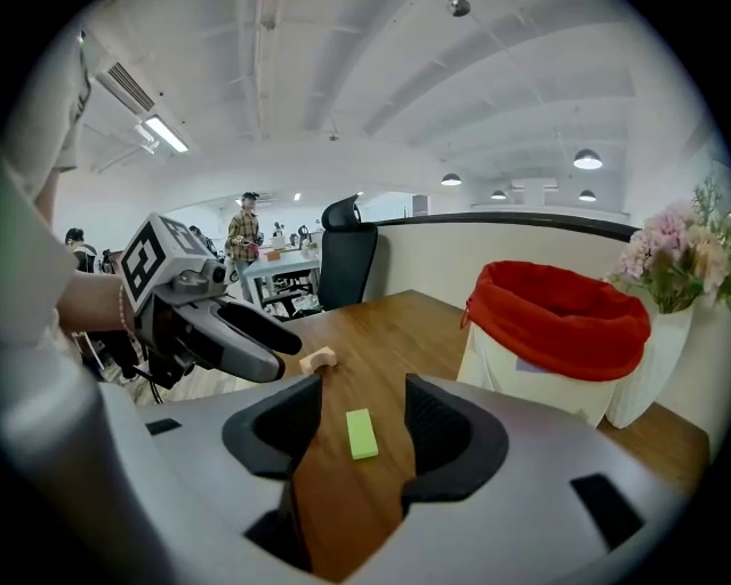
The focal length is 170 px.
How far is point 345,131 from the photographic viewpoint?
3.079 m

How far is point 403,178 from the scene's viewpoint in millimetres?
4188

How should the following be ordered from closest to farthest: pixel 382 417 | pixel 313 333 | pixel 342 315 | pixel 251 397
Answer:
pixel 251 397
pixel 382 417
pixel 313 333
pixel 342 315

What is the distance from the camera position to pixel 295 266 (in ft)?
4.817

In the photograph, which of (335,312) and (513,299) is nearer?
(513,299)

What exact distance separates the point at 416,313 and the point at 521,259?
1.001 feet

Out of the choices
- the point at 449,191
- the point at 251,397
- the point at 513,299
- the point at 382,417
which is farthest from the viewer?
the point at 449,191

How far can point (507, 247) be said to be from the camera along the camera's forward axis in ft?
1.093

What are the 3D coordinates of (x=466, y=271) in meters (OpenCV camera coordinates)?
(0.297, -0.055, 0.452)

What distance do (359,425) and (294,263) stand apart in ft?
4.844

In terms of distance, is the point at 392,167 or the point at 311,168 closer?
the point at 311,168

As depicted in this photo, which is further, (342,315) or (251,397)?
(342,315)

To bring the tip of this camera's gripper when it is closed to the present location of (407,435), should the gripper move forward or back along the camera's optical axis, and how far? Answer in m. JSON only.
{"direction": "forward", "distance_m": 0.071}

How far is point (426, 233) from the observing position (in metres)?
0.564

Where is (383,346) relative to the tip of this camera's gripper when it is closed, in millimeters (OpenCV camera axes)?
(50, 69, 254)

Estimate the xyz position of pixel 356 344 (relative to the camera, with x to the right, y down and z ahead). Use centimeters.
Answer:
(-1.4, 12.1, 37.6)

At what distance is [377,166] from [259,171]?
9.389 ft

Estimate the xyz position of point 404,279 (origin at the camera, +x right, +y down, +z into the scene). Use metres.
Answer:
(0.177, -0.047, 0.721)

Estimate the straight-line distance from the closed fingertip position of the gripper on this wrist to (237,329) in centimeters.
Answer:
10.1

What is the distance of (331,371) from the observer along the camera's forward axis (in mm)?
299

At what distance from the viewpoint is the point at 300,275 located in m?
2.820

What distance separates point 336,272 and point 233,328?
826mm

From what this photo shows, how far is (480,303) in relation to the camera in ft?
0.446

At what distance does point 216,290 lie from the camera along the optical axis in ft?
0.512

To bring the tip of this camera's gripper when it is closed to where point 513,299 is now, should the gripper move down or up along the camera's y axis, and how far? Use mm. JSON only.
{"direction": "up", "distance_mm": 46}

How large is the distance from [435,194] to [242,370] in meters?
5.842

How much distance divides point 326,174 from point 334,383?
4.552 m
